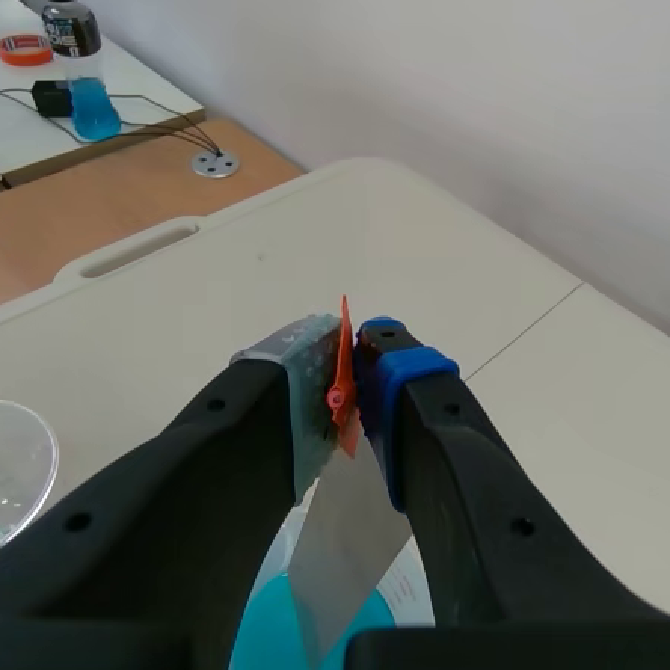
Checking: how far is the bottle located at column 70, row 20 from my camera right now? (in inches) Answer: 31.2 in, roughly.
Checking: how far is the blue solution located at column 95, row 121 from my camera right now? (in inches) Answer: 35.9 in, roughly.
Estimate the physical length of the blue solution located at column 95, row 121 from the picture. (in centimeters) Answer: It comes to about 8.8 cm.
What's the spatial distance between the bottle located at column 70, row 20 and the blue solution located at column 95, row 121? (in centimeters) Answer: Just about 15.6 cm.
